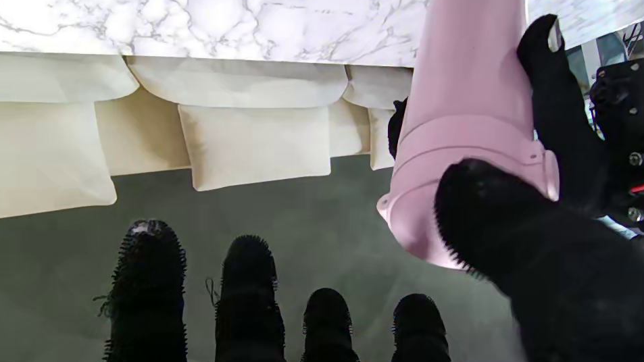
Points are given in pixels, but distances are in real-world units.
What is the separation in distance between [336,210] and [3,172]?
56.4 centimetres

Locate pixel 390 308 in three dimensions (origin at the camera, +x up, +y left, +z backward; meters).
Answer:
(-0.306, -0.164, -0.869)

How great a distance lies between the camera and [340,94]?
82.3 cm

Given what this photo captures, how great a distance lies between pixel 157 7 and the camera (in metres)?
0.37

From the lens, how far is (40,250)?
18.31 inches

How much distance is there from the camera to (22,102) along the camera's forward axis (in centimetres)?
48.5

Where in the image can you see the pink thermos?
(467, 117)

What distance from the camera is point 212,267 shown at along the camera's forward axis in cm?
61.5

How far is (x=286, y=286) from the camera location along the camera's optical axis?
0.70m

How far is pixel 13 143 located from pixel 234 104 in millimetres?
324

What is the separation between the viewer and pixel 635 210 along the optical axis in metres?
0.21

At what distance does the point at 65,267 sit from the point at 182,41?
324 millimetres

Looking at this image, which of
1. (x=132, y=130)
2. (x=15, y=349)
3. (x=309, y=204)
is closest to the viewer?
(x=15, y=349)

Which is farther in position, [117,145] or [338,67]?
[338,67]

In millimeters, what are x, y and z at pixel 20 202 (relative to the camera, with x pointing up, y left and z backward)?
(-27, 374, -462)

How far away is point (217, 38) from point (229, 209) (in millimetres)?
304

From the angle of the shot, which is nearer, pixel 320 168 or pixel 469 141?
pixel 469 141

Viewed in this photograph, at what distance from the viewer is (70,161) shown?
0.51 metres
